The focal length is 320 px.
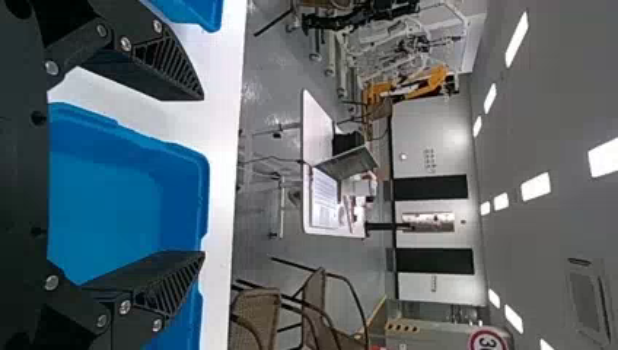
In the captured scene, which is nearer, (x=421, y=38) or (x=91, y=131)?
(x=91, y=131)

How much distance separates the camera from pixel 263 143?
2450mm

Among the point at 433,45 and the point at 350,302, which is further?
the point at 350,302

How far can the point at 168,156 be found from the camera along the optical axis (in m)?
0.429

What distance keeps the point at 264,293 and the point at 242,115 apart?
1272mm

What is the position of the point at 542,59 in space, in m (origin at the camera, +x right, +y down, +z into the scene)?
(3.010, -1.507, 4.125)

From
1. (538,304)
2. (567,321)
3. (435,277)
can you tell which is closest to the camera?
(567,321)

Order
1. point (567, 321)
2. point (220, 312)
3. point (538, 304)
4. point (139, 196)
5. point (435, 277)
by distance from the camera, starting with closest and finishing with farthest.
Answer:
point (139, 196)
point (220, 312)
point (567, 321)
point (538, 304)
point (435, 277)

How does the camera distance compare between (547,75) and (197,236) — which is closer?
(197,236)

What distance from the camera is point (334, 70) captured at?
4165 mm

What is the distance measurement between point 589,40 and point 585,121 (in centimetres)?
78.6

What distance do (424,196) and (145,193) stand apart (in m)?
8.201

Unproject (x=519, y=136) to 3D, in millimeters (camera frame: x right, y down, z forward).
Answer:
(3421, -620, 5229)

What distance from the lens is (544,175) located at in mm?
4283

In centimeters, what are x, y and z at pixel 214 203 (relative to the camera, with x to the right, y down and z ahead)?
(-19.1, 5.8, 61.1)

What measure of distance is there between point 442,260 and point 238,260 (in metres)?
7.278

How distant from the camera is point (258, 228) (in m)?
2.263

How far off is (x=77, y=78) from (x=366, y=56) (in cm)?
523.0

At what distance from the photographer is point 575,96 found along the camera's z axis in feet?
11.042

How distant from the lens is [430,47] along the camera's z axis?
157.07 inches

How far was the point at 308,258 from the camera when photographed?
3.122m

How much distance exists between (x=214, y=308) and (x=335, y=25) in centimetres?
325.1

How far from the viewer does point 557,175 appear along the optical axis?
3926 millimetres
